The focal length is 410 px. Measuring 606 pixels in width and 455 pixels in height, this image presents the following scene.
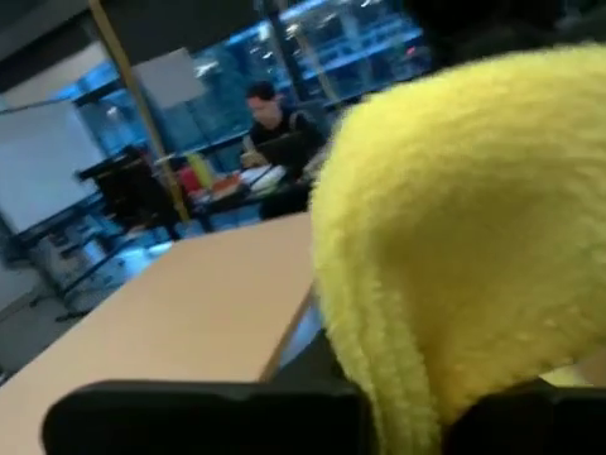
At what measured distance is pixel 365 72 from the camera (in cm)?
326.6

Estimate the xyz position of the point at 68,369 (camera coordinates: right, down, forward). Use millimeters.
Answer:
(-511, 312, 927)

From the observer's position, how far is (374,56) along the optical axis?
10.505ft

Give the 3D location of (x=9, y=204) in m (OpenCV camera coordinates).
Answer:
(-2.383, -0.189, 3.496)

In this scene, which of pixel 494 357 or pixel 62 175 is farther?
pixel 62 175

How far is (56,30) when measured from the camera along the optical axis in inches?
150.83

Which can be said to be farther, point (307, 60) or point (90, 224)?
point (90, 224)

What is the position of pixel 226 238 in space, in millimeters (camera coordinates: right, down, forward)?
(-242, 35, 1336)

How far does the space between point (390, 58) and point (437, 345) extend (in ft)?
11.337

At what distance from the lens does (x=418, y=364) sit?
0.060 m

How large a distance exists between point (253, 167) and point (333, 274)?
8.609 ft

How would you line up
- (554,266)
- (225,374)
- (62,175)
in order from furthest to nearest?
(62,175) > (225,374) > (554,266)

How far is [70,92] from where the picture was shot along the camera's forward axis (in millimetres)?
4037

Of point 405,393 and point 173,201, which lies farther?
point 173,201

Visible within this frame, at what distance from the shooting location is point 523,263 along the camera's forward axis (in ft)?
0.197

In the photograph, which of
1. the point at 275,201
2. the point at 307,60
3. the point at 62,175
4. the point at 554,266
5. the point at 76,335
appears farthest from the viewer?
the point at 62,175

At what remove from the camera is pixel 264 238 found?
1202 millimetres

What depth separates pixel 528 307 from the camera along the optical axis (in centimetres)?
6.0

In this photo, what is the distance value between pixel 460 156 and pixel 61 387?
1020mm

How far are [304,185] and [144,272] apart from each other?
88.9 centimetres

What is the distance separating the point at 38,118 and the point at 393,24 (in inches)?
126.22

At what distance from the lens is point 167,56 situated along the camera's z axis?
3333 mm

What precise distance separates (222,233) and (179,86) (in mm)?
2467
